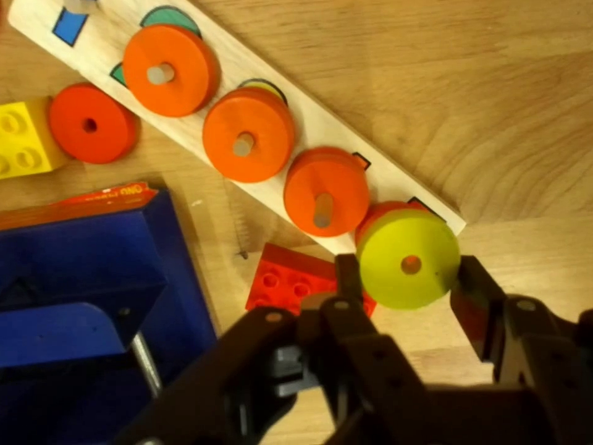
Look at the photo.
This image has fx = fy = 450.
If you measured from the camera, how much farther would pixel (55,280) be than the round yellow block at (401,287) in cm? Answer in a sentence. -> It's 6.8 cm farther away.
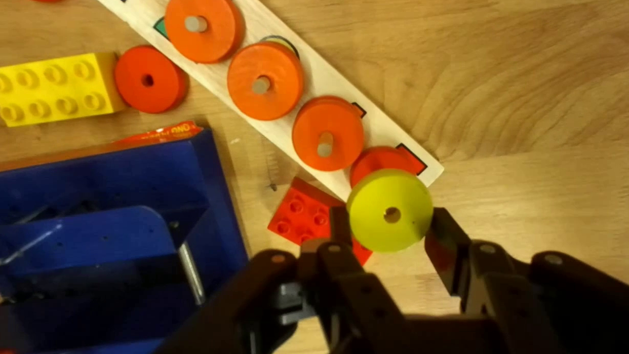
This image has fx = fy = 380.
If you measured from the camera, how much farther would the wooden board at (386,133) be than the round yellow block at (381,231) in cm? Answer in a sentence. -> It's 5.3 cm farther away.
